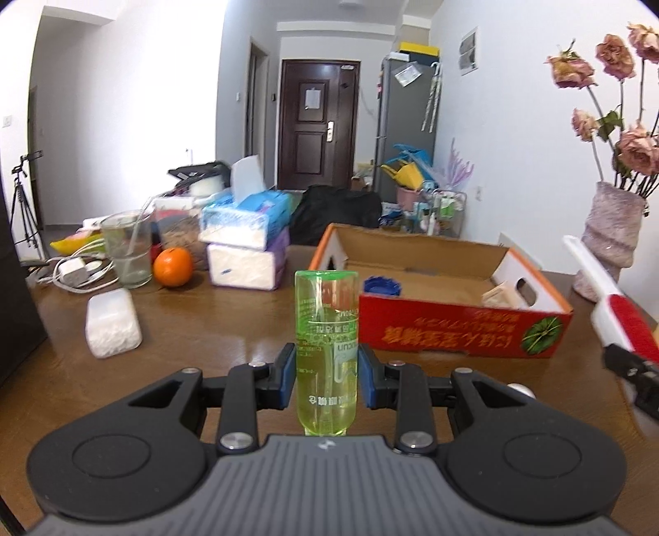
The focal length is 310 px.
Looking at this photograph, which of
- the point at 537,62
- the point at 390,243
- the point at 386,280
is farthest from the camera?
the point at 537,62

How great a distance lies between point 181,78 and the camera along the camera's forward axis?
81.89 inches

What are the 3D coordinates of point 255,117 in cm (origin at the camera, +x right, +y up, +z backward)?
(-93.5, 203.5, -353.7)

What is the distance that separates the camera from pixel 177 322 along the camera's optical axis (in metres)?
0.353

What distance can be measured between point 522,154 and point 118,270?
158.2 centimetres

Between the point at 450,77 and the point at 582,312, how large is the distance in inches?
98.86

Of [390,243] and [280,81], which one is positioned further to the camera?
[280,81]

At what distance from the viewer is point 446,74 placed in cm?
220.8

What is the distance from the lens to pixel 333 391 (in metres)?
0.131

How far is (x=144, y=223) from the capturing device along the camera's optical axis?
400mm

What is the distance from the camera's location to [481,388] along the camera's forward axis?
0.084 meters

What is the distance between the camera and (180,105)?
2190 millimetres

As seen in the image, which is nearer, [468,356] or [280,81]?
[468,356]

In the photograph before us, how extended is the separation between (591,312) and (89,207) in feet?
13.129

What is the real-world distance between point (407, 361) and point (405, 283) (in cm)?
19.0

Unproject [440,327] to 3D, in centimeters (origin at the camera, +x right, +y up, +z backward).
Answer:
(11.9, -5.6, -31.0)

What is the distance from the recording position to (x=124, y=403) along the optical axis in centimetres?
6.5

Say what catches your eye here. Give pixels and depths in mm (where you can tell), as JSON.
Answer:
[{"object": "lint brush", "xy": [610, 305]}, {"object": "pale block", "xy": [505, 296], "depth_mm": 363}, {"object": "glass", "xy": [127, 248]}, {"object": "blue lid", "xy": [382, 285], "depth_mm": 424}, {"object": "red cardboard box", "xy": [461, 330], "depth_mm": 309}, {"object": "white cap", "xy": [521, 390]}]
